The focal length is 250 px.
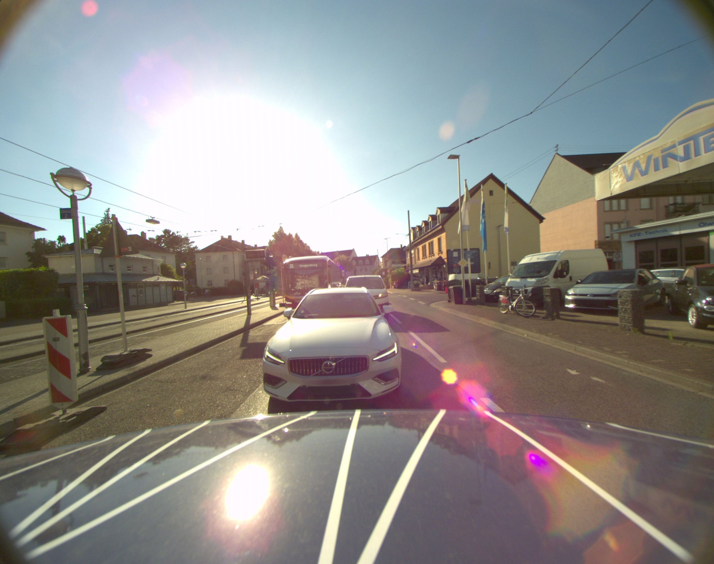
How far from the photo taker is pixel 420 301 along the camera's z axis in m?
18.9

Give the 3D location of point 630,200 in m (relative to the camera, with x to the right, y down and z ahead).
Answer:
(8.02, -2.49, 7.38)

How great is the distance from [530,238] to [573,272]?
21.8 metres

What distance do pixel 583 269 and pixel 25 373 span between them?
60.4 feet

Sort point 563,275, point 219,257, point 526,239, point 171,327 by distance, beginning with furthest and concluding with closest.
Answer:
1. point 219,257
2. point 526,239
3. point 171,327
4. point 563,275

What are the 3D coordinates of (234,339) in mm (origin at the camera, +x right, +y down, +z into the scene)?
(-4059, 1780, 8243)

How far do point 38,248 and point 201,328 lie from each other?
1484 inches

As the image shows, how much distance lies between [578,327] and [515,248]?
25.1 m

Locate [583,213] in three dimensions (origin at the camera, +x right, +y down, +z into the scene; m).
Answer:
(27.69, -8.72, 30.89)

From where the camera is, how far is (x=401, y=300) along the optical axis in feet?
64.6

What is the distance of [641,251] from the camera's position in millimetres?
16023

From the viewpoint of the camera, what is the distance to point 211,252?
5851 cm

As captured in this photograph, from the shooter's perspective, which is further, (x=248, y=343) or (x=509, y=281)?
(x=509, y=281)

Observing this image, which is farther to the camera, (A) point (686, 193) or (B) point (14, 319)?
(B) point (14, 319)

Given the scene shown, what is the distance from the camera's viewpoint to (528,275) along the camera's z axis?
40.8ft

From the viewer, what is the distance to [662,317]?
783 centimetres

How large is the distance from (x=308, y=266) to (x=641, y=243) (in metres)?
21.0

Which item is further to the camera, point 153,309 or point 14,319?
point 153,309

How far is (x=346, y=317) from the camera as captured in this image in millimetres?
5333

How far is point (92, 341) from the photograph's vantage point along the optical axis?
8.66 m

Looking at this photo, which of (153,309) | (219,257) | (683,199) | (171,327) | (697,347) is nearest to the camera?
(697,347)

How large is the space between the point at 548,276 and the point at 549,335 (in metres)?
4.99

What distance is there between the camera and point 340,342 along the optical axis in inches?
130
